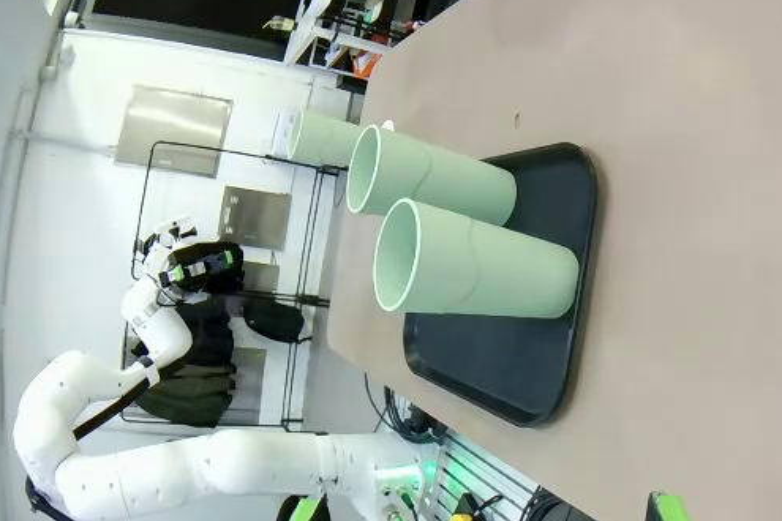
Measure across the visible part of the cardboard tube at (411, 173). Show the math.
Physical span ≈ 16.9 cm
Endpoints: (350, 168), (514, 182)
Span in the image = √((514 − 350)² + (182 − 168)²) = 165 px
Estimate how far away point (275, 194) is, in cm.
400.8
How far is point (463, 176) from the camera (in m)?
0.55
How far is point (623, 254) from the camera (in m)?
0.44
